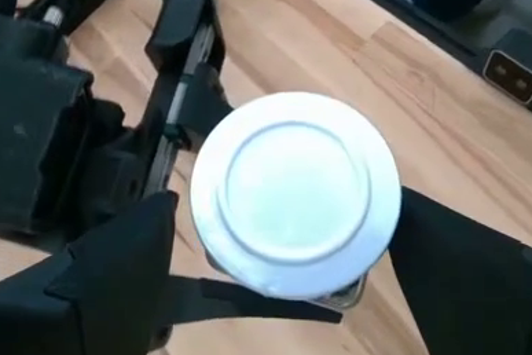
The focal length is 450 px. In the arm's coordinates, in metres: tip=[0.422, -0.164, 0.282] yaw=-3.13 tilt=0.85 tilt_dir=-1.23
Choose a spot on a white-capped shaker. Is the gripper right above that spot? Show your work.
White-capped shaker: pixel (296, 196)
Where the gripper would land: (285, 210)
Error right in the picture ~ 0.007 m
Error up in the picture ~ -0.003 m
Picture right, in the arm's axes = (cos(yaw), sin(yaw)) = (cos(-3.13), sin(-3.13)) = (-1.000, -0.012)
Picture up, in the arm's axes = (-sin(yaw), cos(yaw)) = (0.012, -1.000)
Move = error right * picture right + error up * picture up = 0.007 * (-1.000, -0.012) + (-0.003) * (0.012, -1.000) = (-0.007, 0.003) m
Goal = tip + move = (0.422, -0.164) + (-0.007, 0.003) = (0.415, -0.161) m
Distance to move = sqrt((-0.007)**2 + 0.003**2) = 0.008 m
Lined up (within 0.02 m)? 0.008 < 0.02, so yes
